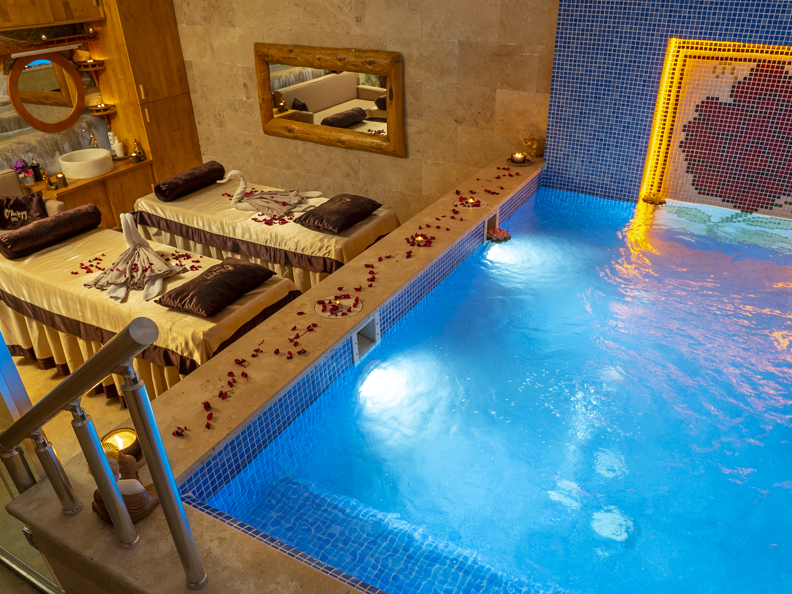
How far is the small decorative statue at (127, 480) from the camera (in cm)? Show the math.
Endpoints: (112, 450), (111, 524)
Physical size ≈ 21.2 cm
Size in the image = sqrt((112 - 111)^2 + (524 - 450)^2) = 74 px
Focal length ≈ 570 px
Depth = focal length * physical size / size in the image = 570 * 21.2 / 74 = 163.3 cm
